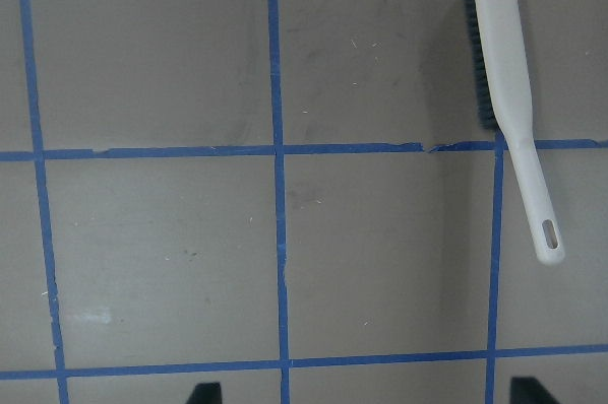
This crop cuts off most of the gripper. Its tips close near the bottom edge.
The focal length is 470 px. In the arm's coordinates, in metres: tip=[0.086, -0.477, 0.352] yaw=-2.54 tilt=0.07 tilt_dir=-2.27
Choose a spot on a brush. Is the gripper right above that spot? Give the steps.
Brush: pixel (504, 105)
Going straight down, the gripper lands at: (318, 247)
Offset right in the image ≈ 0.178 m
Offset up in the image ≈ 0.139 m
Image right, in the arm's axes = (cos(yaw), sin(yaw)) = (cos(-2.54), sin(-2.54)) = (-0.824, -0.566)
Image up, in the arm's axes = (-sin(yaw), cos(yaw)) = (0.566, -0.824)
Move = offset right × image right + offset up × image up = 0.178 × (-0.824, -0.566) + 0.139 × (0.566, -0.824) = (-0.068, -0.215) m
Goal = tip + move = (0.086, -0.477) + (-0.068, -0.215) = (0.018, -0.692) m
Length of the move = √((-0.068)² + (-0.215)²) = 0.225 m
Lined up (within 0.02 m)? 0.225 ≥ 0.02, so no
